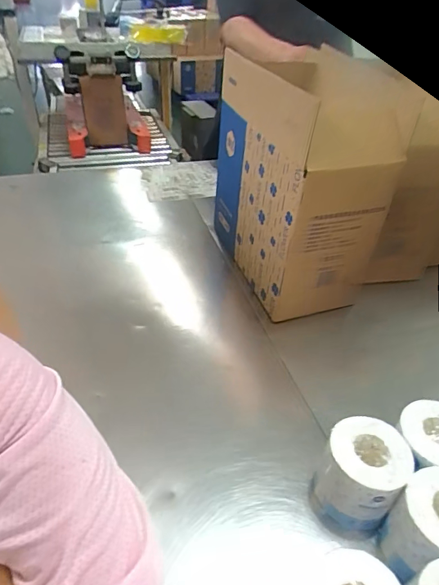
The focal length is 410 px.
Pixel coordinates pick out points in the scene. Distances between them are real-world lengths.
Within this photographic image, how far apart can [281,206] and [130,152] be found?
1.62 meters

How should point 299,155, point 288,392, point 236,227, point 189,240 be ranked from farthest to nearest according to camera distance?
point 189,240, point 236,227, point 288,392, point 299,155

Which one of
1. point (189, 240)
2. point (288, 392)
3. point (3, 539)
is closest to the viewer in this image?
point (3, 539)

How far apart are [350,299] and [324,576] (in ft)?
1.95

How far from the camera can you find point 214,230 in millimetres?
1115

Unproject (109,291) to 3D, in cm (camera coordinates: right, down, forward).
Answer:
(-25.2, -0.3, 94.1)

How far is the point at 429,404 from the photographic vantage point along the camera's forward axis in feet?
1.83

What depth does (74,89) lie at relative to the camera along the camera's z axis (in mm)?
1863

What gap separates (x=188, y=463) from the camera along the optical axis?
2.081ft

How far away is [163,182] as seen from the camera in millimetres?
1364

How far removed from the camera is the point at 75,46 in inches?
71.31

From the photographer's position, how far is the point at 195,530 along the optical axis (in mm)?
536

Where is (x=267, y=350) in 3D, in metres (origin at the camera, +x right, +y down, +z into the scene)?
(0.094, 0.114, 0.802)

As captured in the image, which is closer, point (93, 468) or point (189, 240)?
point (93, 468)

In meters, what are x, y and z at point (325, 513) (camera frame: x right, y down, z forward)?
(0.140, 0.293, 0.545)

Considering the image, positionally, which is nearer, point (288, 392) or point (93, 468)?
point (93, 468)

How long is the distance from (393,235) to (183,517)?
2.285 ft

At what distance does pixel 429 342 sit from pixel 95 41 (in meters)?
1.81

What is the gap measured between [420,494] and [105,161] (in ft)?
6.58

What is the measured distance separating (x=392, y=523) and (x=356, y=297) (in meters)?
0.49

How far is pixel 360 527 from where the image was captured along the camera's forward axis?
0.53 meters

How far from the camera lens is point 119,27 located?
6.735 feet

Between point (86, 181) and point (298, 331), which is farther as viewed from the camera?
point (86, 181)
